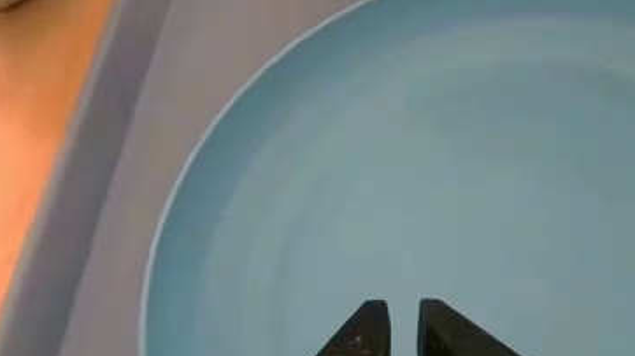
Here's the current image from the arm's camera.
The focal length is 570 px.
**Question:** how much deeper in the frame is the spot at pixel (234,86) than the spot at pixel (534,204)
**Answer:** 91 mm

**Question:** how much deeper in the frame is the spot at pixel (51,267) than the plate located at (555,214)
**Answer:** 59 mm

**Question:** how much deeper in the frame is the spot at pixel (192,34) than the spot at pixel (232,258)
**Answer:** 103 mm

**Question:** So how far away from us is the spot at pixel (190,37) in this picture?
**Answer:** 331 mm

